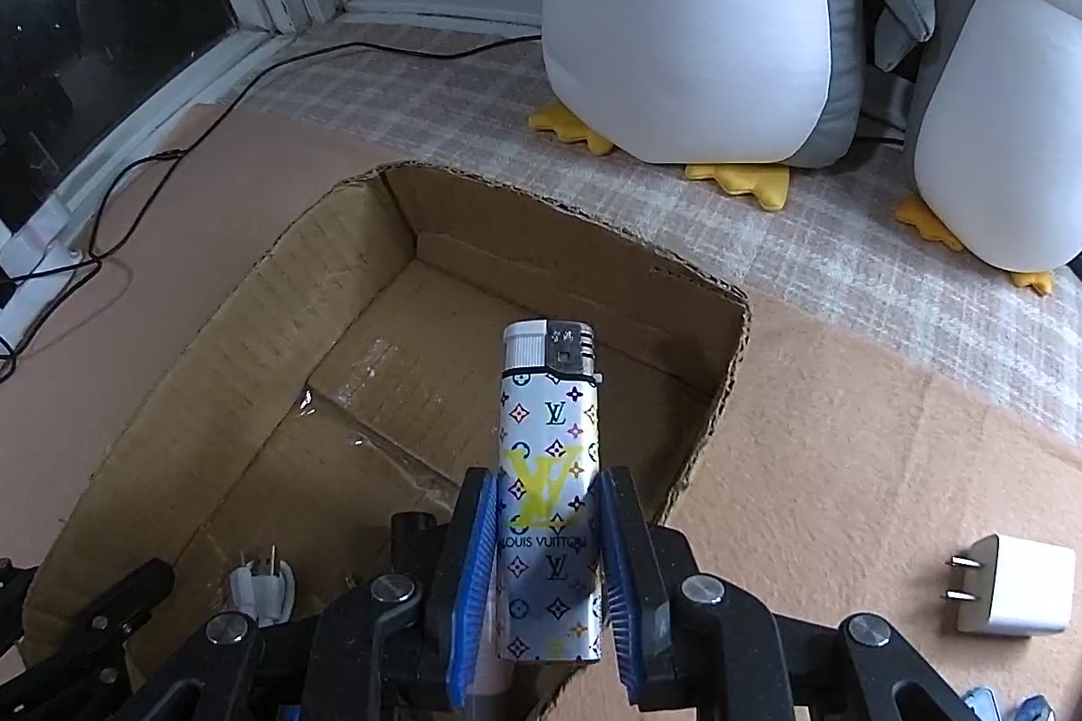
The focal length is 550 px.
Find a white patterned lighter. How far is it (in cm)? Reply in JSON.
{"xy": [551, 589], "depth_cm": 10.3}
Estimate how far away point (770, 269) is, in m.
0.239
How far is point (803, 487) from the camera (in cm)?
18.4
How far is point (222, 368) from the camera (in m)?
0.189
